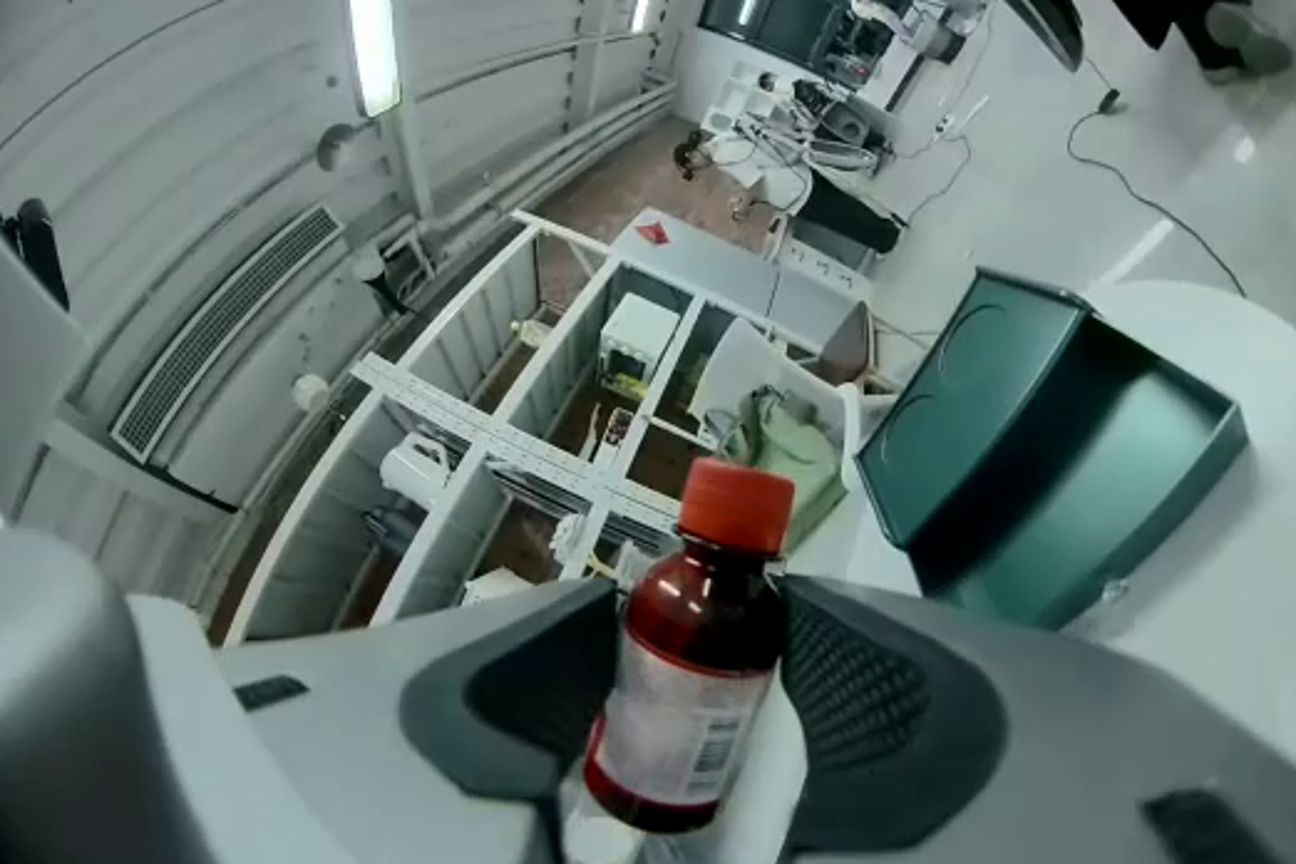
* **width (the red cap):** 20 millimetres
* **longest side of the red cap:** 29 millimetres
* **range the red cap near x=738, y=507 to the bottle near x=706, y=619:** 30 millimetres
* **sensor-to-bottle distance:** 87 millimetres
